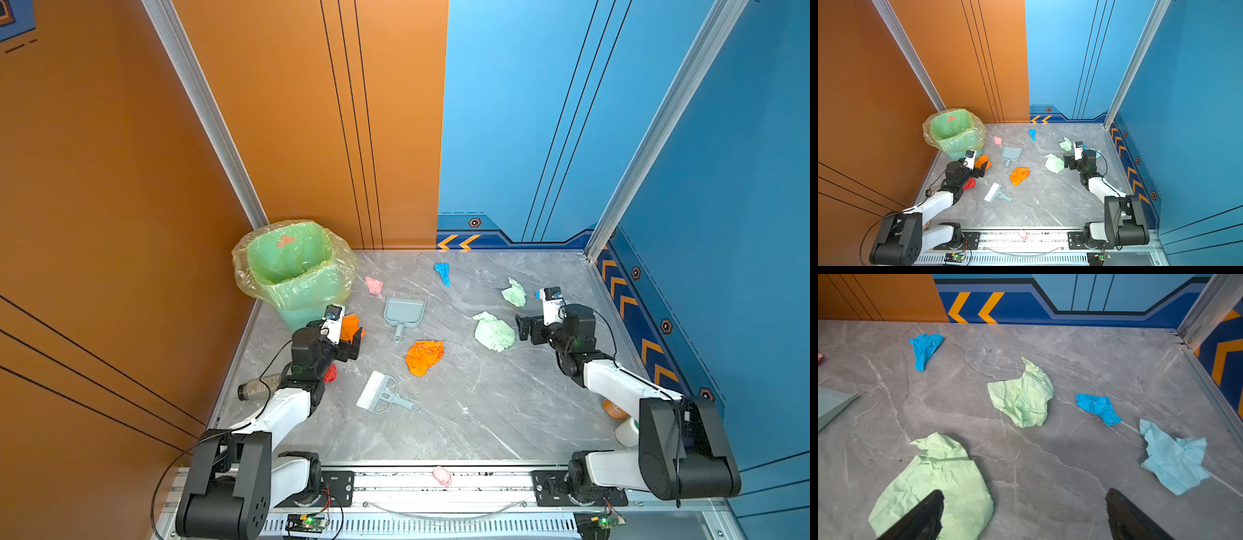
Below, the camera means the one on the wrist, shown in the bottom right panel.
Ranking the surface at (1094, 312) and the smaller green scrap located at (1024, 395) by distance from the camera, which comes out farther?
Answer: the surface at (1094, 312)
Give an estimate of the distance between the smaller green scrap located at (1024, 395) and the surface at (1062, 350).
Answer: 156 millimeters
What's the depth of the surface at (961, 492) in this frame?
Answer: 181 millimeters
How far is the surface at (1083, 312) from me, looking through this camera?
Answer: 394 millimeters
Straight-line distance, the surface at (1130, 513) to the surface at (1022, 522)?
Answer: 134 millimeters
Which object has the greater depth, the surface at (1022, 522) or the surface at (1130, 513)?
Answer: the surface at (1022, 522)
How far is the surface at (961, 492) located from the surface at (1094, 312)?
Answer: 426 millimeters
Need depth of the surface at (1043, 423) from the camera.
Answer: 243 millimeters
